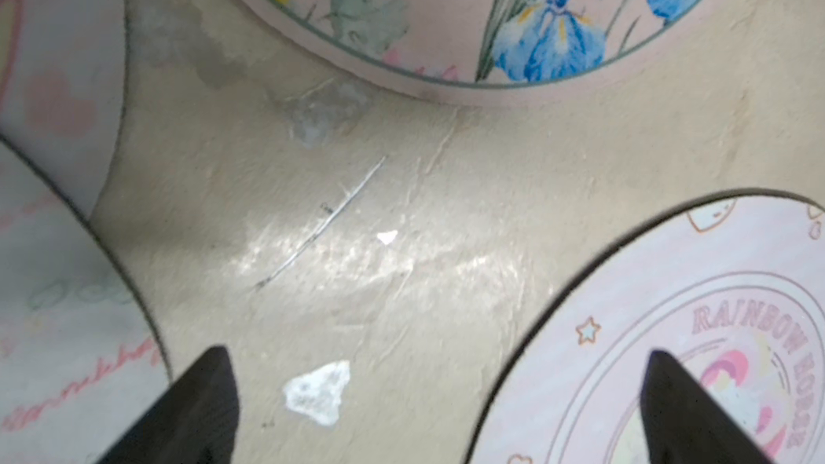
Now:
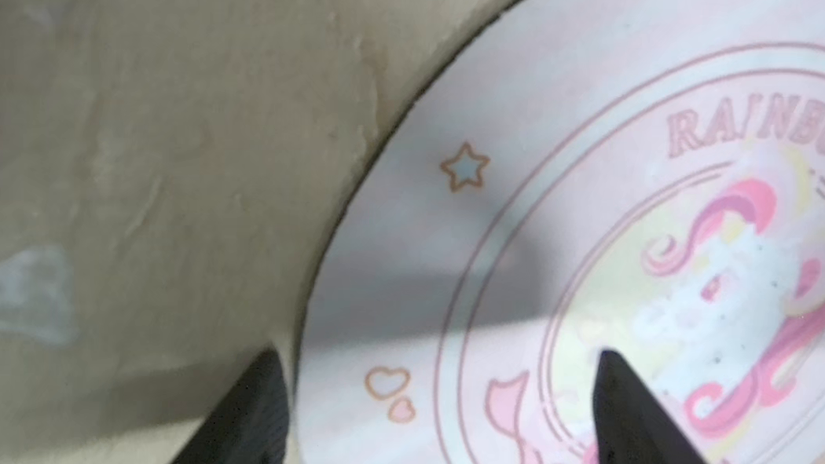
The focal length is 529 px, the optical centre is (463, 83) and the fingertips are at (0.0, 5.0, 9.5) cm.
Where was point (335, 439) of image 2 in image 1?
out of view
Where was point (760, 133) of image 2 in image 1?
[741, 322]
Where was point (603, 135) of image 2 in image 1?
[660, 317]
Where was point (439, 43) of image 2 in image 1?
[585, 260]
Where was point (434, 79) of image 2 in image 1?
[582, 279]
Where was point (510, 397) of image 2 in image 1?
out of view
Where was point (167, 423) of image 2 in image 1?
out of view
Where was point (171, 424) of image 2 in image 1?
out of view
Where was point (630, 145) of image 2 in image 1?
[673, 324]
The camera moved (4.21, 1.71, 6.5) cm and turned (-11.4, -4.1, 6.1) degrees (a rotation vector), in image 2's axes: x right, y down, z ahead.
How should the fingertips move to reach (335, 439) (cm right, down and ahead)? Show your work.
Match in image 1: out of view, so can't triangulate
Depth by eye ≈ 9.6 cm
Right of the camera ≈ -2.3 cm
Down from the camera ≈ 6.1 cm
Offset = (right, down, depth) - fingertips = (-2.3, 6.1, 9.6) - (0.0, 5.0, 9.5) = (-2.3, 1.1, 0.1) cm
If I closed now, would that point be between the fingertips? maybe
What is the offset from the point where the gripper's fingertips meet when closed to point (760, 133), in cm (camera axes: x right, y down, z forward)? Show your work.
Match in image 1: (741, 322)
Lens distortion: small, but non-square pixels can throw off triangulation
Depth by eye ≈ 9.9 cm
Right of the camera = (x - centre x) × depth / focal length = (760 - 463) × 9.9 / 529 = 5.6 cm
Down from the camera = (y - centre y) × depth / focal length = (133 - 83) × 9.9 / 529 = 0.9 cm
Offset = (right, down, depth) - fingertips = (5.6, 0.9, 9.9) - (0.0, 5.0, 9.5) = (5.6, -4.1, 0.4) cm
If I closed now, would that point be between the fingertips? no
